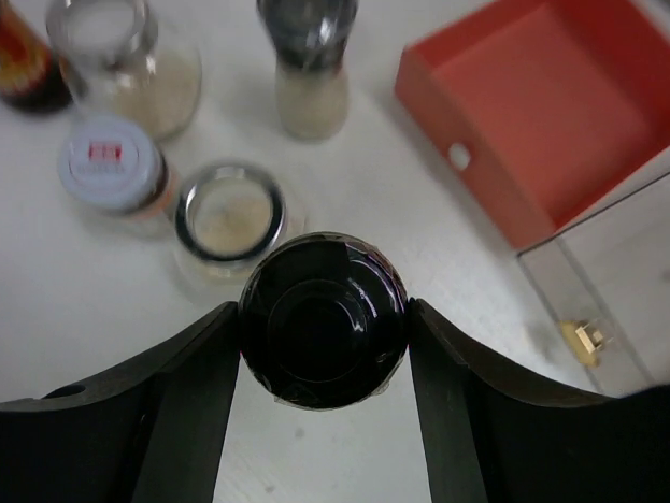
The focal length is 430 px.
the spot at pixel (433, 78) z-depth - 32 cm
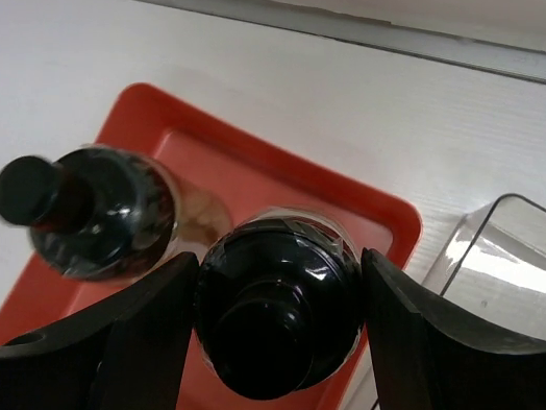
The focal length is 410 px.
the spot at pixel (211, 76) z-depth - 29 cm
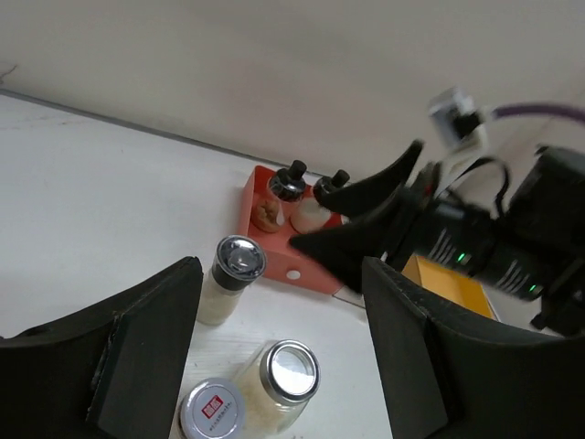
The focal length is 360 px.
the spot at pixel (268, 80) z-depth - 64 cm
